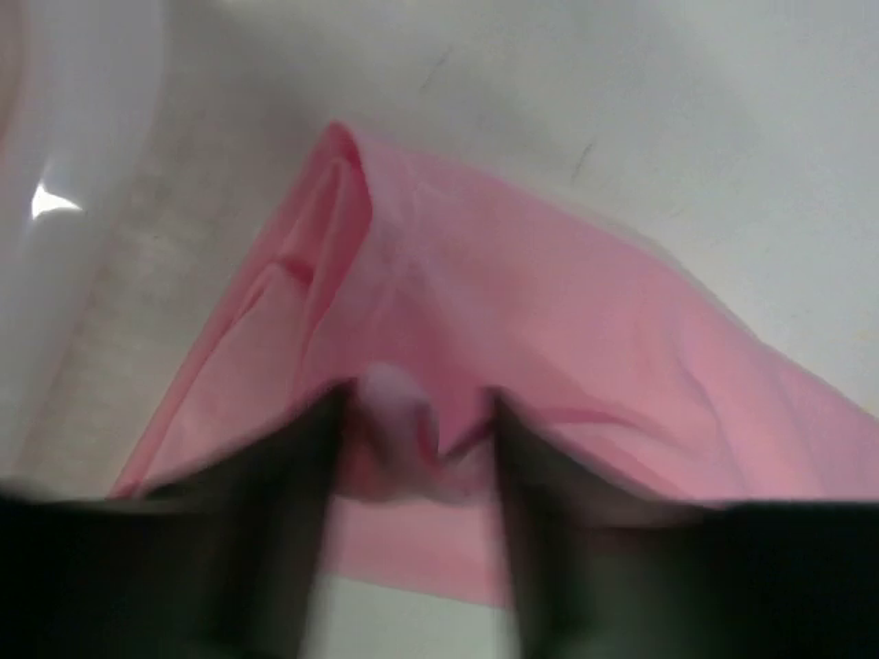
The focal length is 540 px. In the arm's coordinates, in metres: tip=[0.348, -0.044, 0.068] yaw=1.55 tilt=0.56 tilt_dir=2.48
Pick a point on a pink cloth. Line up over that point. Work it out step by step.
Pink cloth: at (404, 260)
Where the gripper would land: (371, 322)
Error right in the picture: about 0.013 m
Error up in the picture: about 0.022 m
Picture right, in the arm's axes = (cos(yaw), sin(yaw)) = (cos(1.55), sin(1.55)) = (0.021, 1.000)
Picture up, in the arm's axes = (-sin(yaw), cos(yaw)) = (-1.000, 0.021)
Move = error right * picture right + error up * picture up = 0.013 * (0.021, 1.000) + 0.022 * (-1.000, 0.021) = (-0.022, 0.013) m
New position = tip + move = (0.348, -0.044) + (-0.022, 0.013) = (0.326, -0.031) m
Distance to move = sqrt((-0.022)^2 + 0.013^2) = 0.026 m
Lined up before moving (within 0.02 m)? 0.026 >= 0.02, so no
